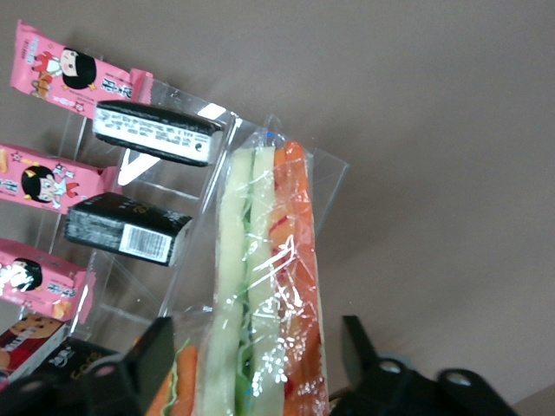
Prompt: How far must you still advance to be level with the small black packet at (x=110, y=221), in cm? Digits only.
Response: 7.2

Prompt: Please report the left/right offset of the small black packet at (x=110, y=221) from the gripper. (in cm) Digits only. Positive means left.
Response: +10.5

